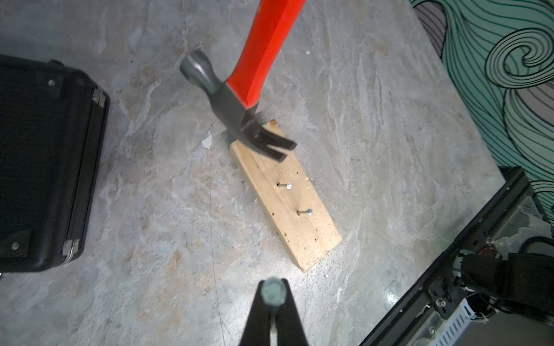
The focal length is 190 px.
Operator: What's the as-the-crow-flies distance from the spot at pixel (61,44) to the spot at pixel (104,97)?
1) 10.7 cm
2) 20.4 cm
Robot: 1
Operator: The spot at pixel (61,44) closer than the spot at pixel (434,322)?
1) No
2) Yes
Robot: 2
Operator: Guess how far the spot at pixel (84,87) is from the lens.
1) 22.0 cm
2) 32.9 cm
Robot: 1
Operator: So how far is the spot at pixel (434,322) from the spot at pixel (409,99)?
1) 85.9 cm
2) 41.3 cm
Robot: 2
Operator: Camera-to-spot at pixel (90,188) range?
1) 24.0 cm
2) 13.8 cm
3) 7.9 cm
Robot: 1
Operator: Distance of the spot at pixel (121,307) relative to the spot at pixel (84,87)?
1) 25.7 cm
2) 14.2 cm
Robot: 1
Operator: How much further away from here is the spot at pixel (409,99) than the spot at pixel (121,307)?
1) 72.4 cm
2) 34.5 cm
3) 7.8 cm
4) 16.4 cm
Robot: 4
